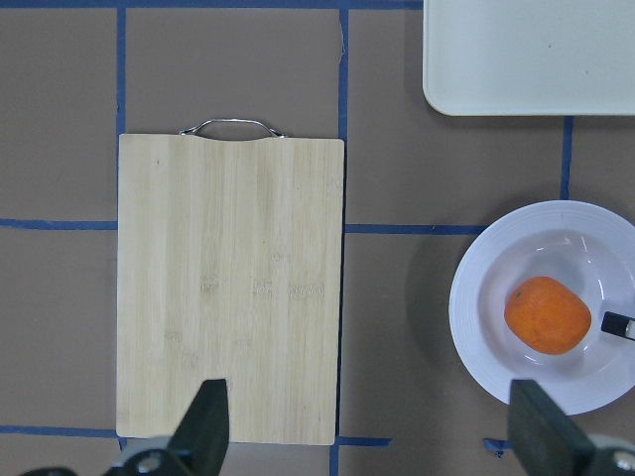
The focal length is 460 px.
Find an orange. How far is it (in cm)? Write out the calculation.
Pixel: (546, 314)
Endpoints: (526, 342), (568, 288)
Size in pixels = sqrt((568 - 526)^2 + (342 - 288)^2) = 68 px
Actual size: about 6.8 cm
Depth = focal length * actual size / size in pixels = 460 * 6.8 / 68 = 46.0 cm
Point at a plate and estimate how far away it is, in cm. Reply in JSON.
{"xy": [578, 243], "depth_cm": 47.8}
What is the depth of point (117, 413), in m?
0.506
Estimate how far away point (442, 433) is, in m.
0.512
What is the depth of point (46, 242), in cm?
51.1
